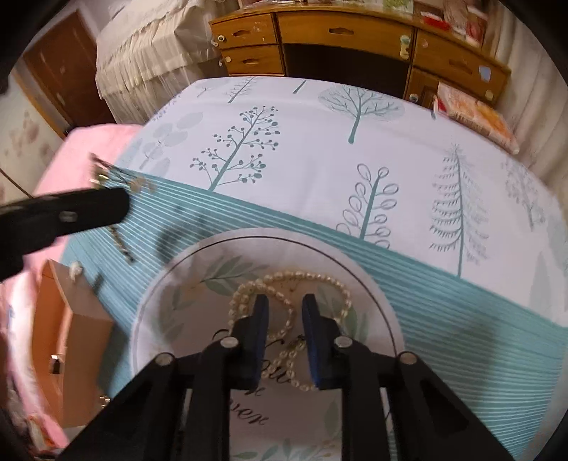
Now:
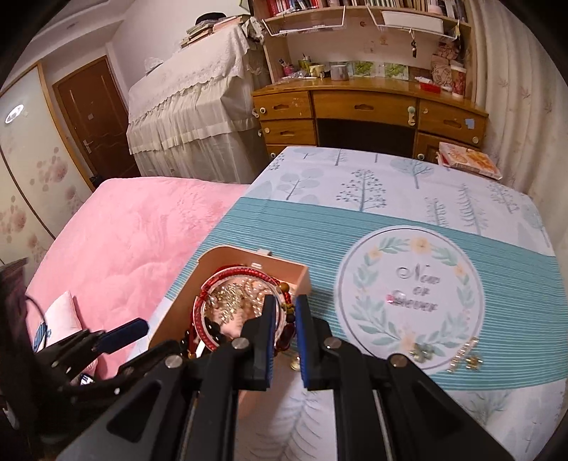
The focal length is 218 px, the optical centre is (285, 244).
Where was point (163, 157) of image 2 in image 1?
[129, 97]
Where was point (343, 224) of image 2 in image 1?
[174, 217]
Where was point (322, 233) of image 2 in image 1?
[145, 232]
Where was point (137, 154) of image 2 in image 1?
[107, 97]
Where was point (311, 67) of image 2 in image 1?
out of view
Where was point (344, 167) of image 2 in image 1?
[239, 104]
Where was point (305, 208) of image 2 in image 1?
[149, 184]
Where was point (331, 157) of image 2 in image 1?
[231, 90]
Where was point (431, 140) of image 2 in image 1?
[430, 81]
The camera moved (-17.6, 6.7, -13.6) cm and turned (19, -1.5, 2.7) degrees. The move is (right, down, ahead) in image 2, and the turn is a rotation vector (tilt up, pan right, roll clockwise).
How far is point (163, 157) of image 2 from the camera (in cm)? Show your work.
Same point in image 1: (129, 97)
Lens distortion: too large to triangulate
Estimated depth ~ 148.4 cm
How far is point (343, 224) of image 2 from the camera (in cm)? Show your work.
Same point in image 1: (174, 217)
Lens distortion: too large to triangulate
Estimated depth ~ 30.7 cm
